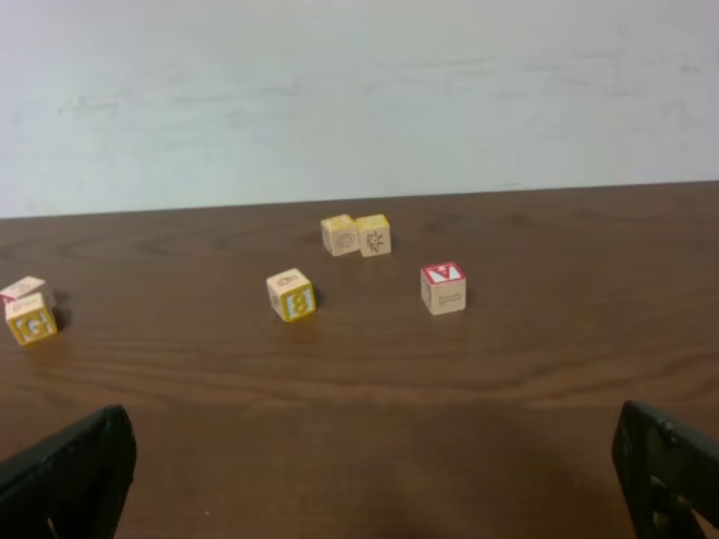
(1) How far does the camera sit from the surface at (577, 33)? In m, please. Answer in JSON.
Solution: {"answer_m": 0.495}
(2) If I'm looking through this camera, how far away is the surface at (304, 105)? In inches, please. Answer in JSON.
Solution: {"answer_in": 22.2}
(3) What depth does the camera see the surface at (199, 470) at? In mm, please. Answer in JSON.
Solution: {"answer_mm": 292}
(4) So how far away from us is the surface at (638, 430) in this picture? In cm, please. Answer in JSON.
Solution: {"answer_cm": 8.7}
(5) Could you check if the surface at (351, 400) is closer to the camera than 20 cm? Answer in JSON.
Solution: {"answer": false}
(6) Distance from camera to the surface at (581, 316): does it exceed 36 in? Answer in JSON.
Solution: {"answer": false}
